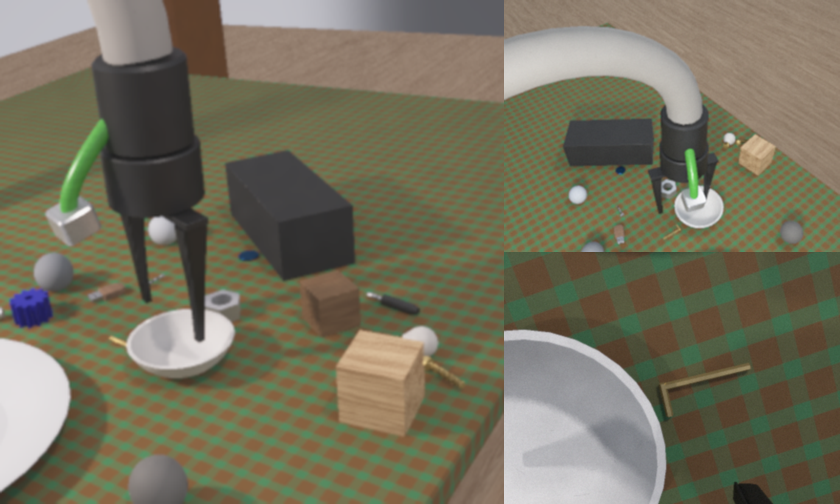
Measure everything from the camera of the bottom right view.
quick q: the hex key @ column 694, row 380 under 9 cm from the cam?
no
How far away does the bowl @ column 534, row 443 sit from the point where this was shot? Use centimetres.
13 cm
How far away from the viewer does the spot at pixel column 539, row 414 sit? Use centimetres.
13 cm
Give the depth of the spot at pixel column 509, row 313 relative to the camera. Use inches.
5 in
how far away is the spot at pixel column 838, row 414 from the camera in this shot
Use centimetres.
15 cm
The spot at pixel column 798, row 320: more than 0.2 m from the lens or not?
no
